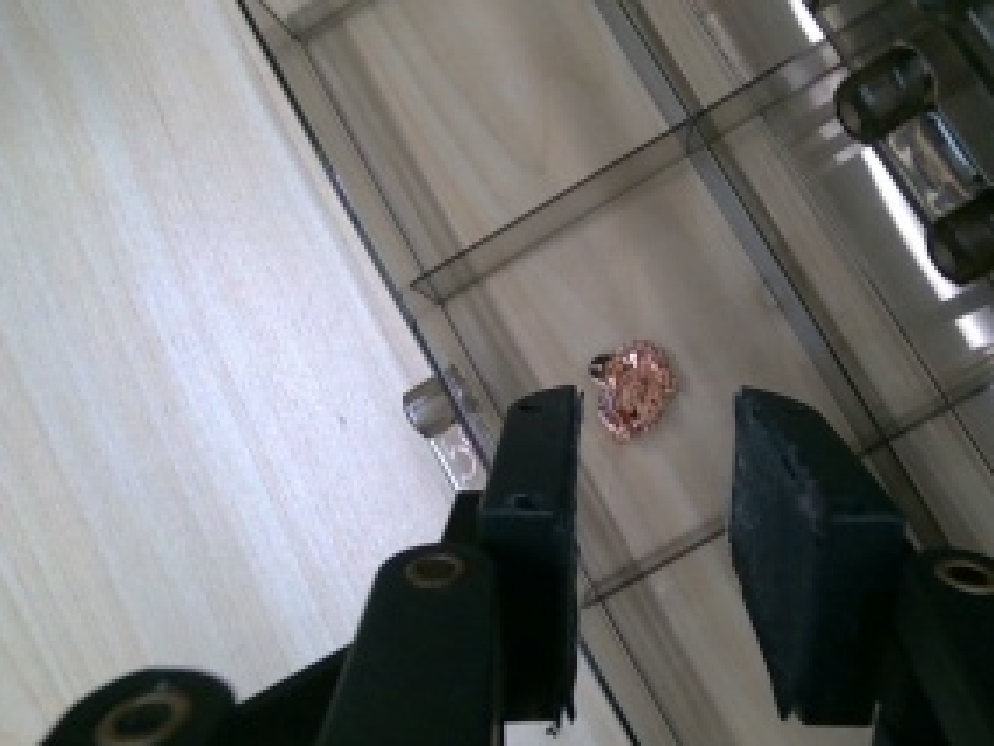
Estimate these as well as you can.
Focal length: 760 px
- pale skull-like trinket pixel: Not in the image
